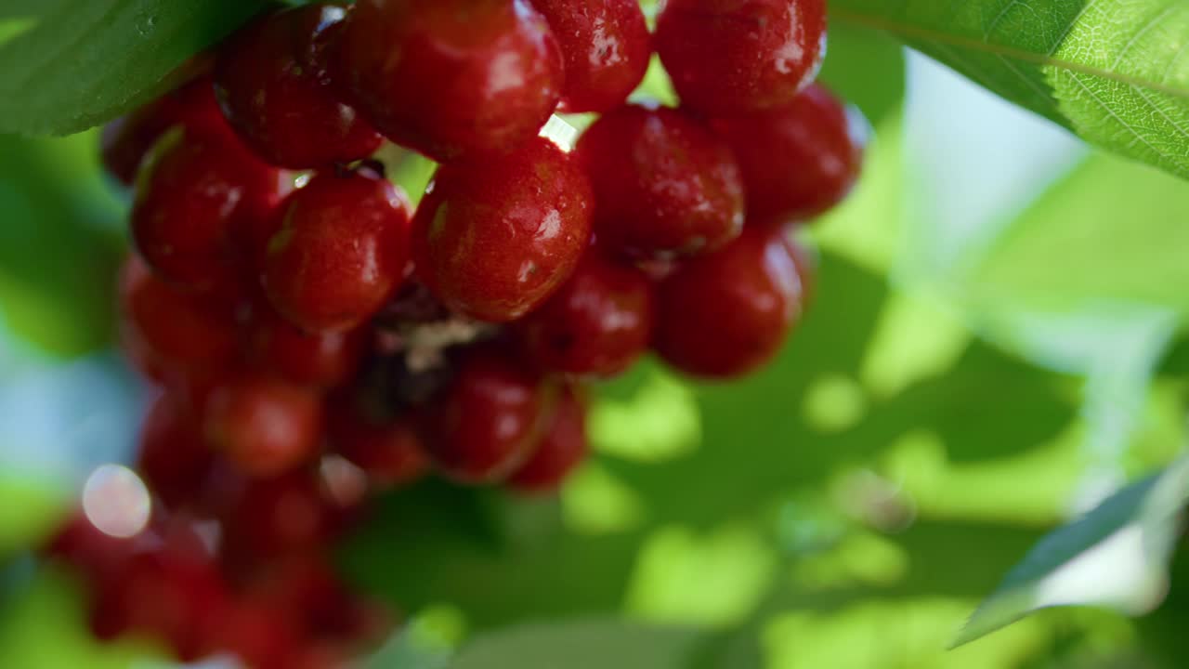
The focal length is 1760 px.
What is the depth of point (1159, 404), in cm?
13.4
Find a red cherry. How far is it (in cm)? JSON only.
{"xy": [503, 229], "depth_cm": 9.1}
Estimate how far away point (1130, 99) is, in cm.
9.4
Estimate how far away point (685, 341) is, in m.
0.11
